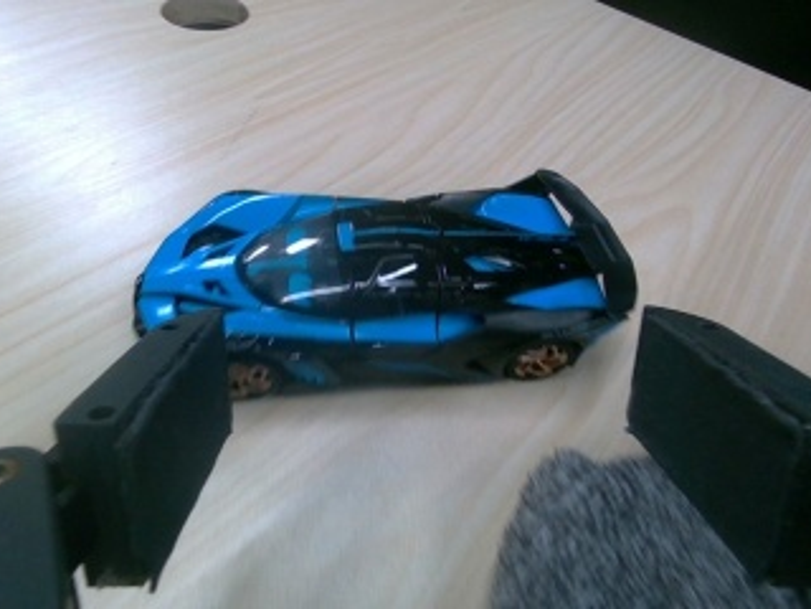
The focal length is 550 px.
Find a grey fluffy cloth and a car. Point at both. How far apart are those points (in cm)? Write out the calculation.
Grey fluffy cloth: at (612, 546), depth: about 14.5 cm
Car: at (462, 285), depth: about 16.0 cm
Difference in the image plane: about 7.9 cm
Depth difference = 16.0 - 14.5 = 1.5 cm
Straight-line distance = sqrt(difference in the image plane^2 + depth difference^2) = sqrt(7.9^2 + 1.5^2) = 8.0 cm
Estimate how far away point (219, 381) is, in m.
0.094
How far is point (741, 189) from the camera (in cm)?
26.5
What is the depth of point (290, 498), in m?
0.144
